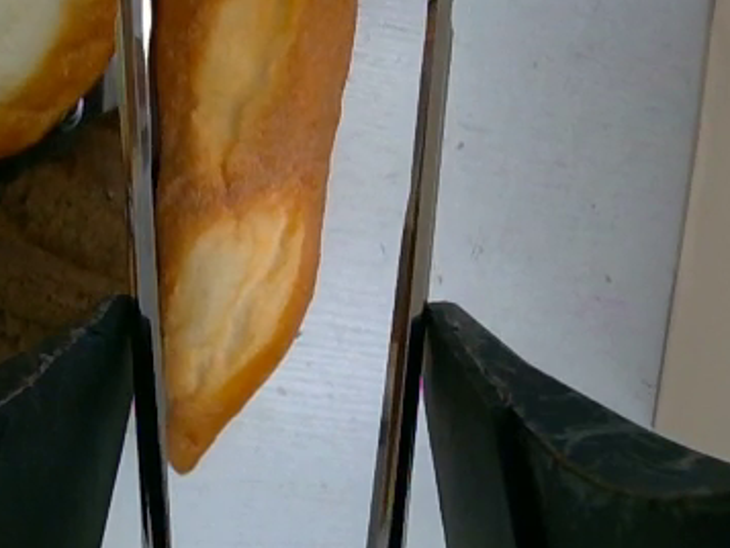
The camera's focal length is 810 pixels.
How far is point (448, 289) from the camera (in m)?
0.337
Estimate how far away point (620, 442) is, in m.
0.081
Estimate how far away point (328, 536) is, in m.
0.342
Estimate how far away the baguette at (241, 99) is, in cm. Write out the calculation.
Physical span ~ 6.0 cm
Opposite edges: (156, 96), (340, 104)
Span in pixels = sqrt((340 - 156)**2 + (104 - 96)**2) = 184 px
Distance = focal length * physical span / span in pixels = 810 * 6.0 / 184 = 26.4 cm
